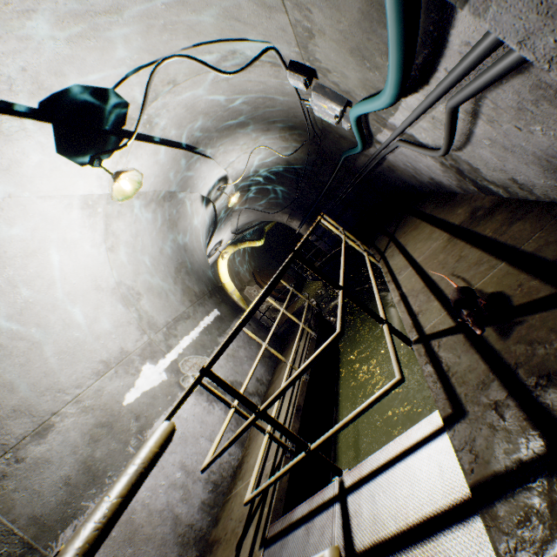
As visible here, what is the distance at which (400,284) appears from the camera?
10.8 ft

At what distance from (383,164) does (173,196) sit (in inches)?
162

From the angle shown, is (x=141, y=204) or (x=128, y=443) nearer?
(x=128, y=443)

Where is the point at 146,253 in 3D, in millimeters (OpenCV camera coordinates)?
(-2426, -456, 5125)

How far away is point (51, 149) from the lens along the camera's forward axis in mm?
2754

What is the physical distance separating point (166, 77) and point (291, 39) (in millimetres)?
1566

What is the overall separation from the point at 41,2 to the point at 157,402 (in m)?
4.19

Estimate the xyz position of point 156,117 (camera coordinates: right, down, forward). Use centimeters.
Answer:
(-162, -214, 370)

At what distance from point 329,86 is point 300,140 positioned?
355cm

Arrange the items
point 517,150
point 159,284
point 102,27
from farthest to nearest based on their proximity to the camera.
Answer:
1. point 159,284
2. point 102,27
3. point 517,150

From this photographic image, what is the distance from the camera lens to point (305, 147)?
6.75m

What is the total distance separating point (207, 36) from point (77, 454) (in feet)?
14.3

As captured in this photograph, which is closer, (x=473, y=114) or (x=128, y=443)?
(x=473, y=114)

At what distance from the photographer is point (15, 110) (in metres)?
2.37

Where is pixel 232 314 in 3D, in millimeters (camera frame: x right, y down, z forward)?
(-1109, 877, 6762)

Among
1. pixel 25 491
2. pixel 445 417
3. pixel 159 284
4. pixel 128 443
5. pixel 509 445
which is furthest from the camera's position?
pixel 159 284

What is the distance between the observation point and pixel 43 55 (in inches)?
84.7

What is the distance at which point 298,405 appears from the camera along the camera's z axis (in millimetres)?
3645

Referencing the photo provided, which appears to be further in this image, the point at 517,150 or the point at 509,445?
the point at 517,150

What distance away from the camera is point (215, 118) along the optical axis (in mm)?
4625

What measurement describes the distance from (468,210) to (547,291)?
1.82 m

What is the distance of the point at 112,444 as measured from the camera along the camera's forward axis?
3301 mm

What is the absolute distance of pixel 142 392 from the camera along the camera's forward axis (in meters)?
3.96
